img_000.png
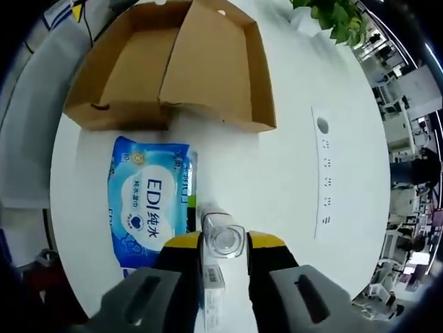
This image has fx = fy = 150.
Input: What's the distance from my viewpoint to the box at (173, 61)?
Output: 14.3 centimeters.
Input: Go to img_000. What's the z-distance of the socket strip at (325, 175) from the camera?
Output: 26.9 centimeters.
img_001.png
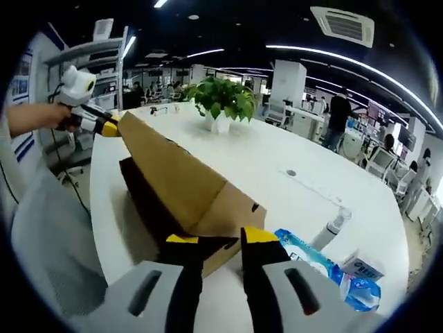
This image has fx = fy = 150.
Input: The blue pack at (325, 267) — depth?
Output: 15.5 centimeters.
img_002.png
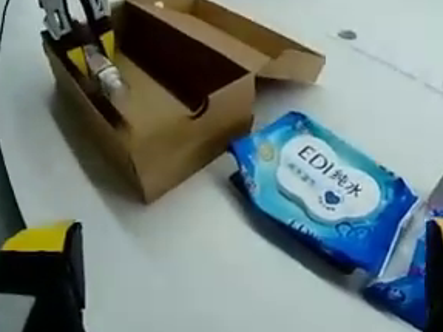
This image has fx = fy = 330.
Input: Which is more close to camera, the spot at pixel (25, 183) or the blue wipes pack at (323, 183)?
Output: The blue wipes pack at (323, 183).
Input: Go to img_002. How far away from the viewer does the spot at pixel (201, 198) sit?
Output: 33.8 centimeters.
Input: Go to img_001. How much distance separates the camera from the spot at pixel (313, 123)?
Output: 265.0 centimeters.
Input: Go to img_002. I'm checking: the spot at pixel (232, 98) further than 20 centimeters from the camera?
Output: Yes.
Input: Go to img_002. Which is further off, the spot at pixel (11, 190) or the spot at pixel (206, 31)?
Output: The spot at pixel (206, 31).
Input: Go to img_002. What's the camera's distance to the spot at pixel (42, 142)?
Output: 38.7 centimeters.
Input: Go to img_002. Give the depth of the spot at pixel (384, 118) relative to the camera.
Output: 40.0 centimeters.
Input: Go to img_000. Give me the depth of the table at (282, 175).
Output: 24.8 centimeters.
